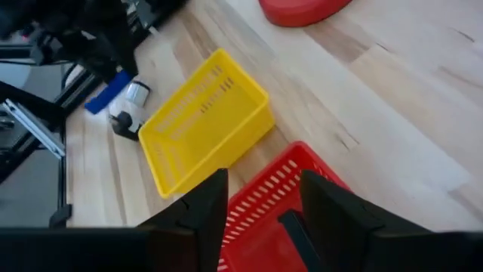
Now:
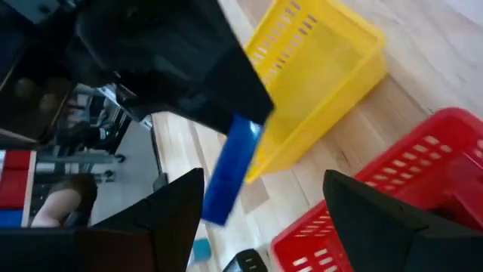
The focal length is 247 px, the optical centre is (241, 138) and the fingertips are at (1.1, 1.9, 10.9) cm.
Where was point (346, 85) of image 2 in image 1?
[245, 124]
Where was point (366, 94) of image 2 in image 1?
[261, 137]
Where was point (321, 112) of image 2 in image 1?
[226, 144]
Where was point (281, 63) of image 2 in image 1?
[205, 109]
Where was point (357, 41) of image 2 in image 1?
[256, 99]
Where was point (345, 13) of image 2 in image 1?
[249, 80]
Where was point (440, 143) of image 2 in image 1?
[297, 167]
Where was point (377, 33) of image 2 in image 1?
[266, 93]
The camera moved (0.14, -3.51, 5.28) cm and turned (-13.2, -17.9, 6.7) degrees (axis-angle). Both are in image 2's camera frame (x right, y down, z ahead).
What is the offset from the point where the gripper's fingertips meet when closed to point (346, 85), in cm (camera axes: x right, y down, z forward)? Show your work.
In image 1: (245, 124)
Lens distortion: small
Without the rotation = (245, 124) rotated by (13.2, 17.9, -6.7) degrees = (322, 57)
Parallax in y = 57 - 85 = -28 px
Pixels from centre = 57 - 138 = -81 px
Depth = (focal length * move down - pixels from centre * move ahead) / parallax = (247 * (-3.51) - (-81) * 5.28) / (-28) = (-866.97 - (-427.68)) / (-28) = -439.29 / (-28) = 15.7 cm
Right of the camera = (x - centre x) * depth / focal length = (346 - 241) * 15.7 / 247 = 6.7 cm
Down from the camera = (y - centre y) * depth / focal length = (85 - 138) * 15.7 / 247 = -3.4 cm
Offset = (right, down, depth) - fingertips = (6.7, -3.4, 15.7) - (1.1, 1.9, 10.9) = (5.6, -5.3, 4.8) cm
Between the fingers? no
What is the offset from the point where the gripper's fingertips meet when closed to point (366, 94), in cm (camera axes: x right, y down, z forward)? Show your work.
In image 1: (261, 137)
Lens distortion: small
Without the rotation = (261, 137) rotated by (13.2, 17.9, -6.7) degrees = (342, 69)
Parallax in y = 69 - 94 = -25 px
Pixels from centre = 69 - 138 = -69 px
Depth = (focal length * move down - pixels from centre * move ahead) / parallax = (247 * (-3.51) - (-69) * 5.28) / (-25) = (-866.97 - (-364.32)) / (-25) = -502.65 / (-25) = 20.1 cm
Right of the camera = (x - centre x) * depth / focal length = (366 - 241) * 20.1 / 247 = 10.2 cm
Down from the camera = (y - centre y) * depth / focal length = (94 - 138) * 20.1 / 247 = -3.6 cm
Offset = (right, down, depth) - fingertips = (10.2, -3.6, 20.1) - (1.1, 1.9, 10.9) = (9.1, -5.5, 9.2) cm
Between the fingers? no
